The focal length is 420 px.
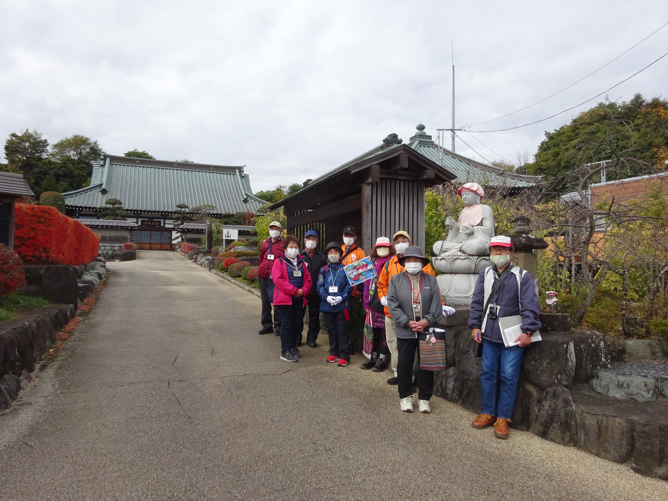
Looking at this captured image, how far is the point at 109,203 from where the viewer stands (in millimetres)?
35562

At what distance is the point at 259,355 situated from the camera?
6.29 metres

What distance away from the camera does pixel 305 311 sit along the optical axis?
659cm

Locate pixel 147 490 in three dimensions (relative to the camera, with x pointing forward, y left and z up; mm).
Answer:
(2857, 1273, -1633)

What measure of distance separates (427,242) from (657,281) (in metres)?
5.09

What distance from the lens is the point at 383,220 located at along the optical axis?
22.6ft

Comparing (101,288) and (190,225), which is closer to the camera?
(101,288)

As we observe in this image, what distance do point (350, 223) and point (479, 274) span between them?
4553mm

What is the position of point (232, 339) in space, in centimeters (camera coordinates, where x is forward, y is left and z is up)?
(720, 174, -152)

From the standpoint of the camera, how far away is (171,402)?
4441 mm

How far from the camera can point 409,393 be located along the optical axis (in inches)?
169

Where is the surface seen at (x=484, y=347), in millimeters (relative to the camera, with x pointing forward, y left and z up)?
(3908, -1404, -905)

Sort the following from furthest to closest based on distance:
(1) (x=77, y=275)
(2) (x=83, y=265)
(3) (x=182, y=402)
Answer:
(2) (x=83, y=265), (1) (x=77, y=275), (3) (x=182, y=402)

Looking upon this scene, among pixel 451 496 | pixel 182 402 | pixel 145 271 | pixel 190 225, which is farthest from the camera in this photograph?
pixel 190 225

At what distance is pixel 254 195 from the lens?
45.5m

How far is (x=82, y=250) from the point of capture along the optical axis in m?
12.4

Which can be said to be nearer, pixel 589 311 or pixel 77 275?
pixel 589 311

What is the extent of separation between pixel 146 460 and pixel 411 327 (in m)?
2.53

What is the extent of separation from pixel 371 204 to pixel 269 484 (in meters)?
4.65

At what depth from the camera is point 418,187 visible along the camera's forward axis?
7.28 metres

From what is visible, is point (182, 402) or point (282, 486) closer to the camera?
point (282, 486)

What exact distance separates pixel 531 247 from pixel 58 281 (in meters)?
8.12

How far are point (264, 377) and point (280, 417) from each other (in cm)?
125
